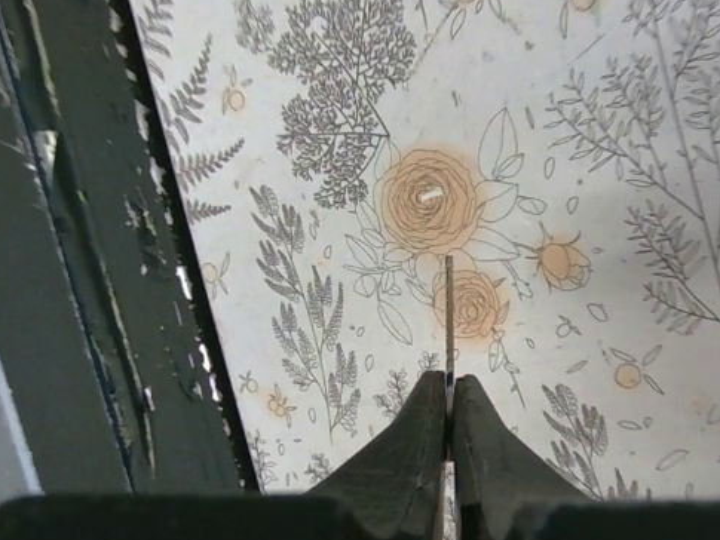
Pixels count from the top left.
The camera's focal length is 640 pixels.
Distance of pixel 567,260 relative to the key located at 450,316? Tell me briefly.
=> Straight-line distance, the key located at 450,316 to pixel 567,260: 2.0 inches.
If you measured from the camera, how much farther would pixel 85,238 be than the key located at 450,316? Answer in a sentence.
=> The depth gap between the key located at 450,316 and the farther pixel 85,238 is 2.7 inches.
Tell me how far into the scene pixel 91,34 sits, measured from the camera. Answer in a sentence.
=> Seen from the camera, pixel 91,34 lies at a depth of 11.8 inches.
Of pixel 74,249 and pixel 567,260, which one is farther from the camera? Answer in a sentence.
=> Out of pixel 567,260 and pixel 74,249, the one further from the camera is pixel 74,249.
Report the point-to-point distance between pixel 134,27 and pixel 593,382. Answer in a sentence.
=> The actual distance between pixel 134,27 and pixel 593,382 is close to 9.3 inches.
